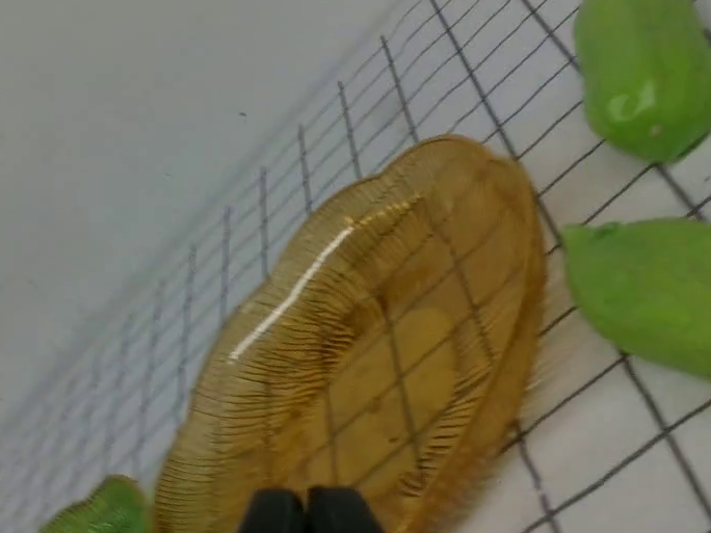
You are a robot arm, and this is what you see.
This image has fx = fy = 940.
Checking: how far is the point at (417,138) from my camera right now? I'd say 59.0 centimeters.
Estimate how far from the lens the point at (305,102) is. About 79.8 centimeters from the camera.
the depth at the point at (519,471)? 34.9 centimeters from the camera.
